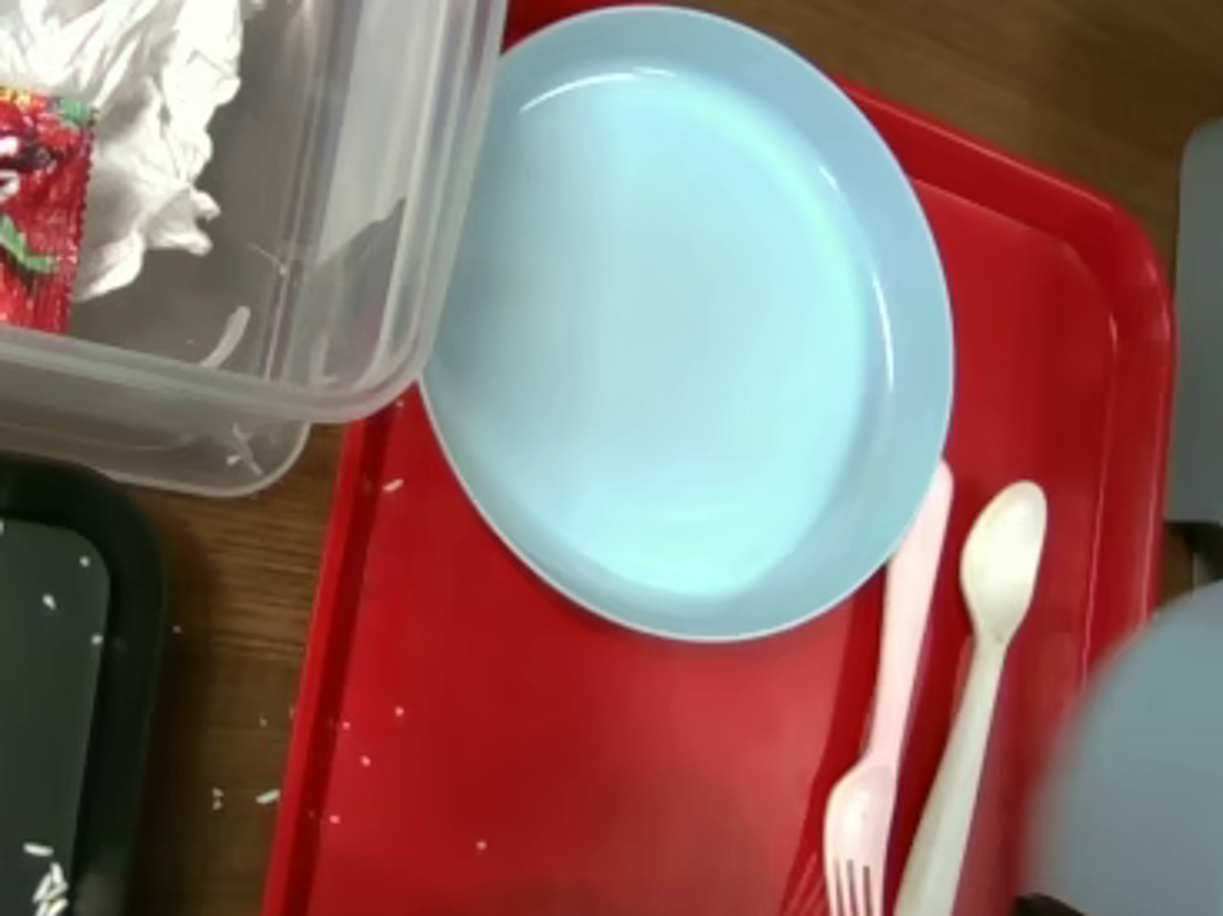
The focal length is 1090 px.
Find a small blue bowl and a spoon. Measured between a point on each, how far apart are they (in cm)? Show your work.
Small blue bowl: at (691, 381), depth: about 32.9 cm
Spoon: at (1001, 551), depth: about 36.2 cm
Gap across the image: about 12.2 cm
Depth gap = 36.2 - 32.9 = 3.3 cm
Distance = sqrt(gap across the image^2 + depth gap^2) = sqrt(12.2^2 + 3.3^2) = 12.6 cm
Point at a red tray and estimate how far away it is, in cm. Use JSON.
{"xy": [564, 771], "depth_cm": 31.0}
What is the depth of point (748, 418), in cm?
33.5
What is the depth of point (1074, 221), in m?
0.387
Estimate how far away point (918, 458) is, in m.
0.340
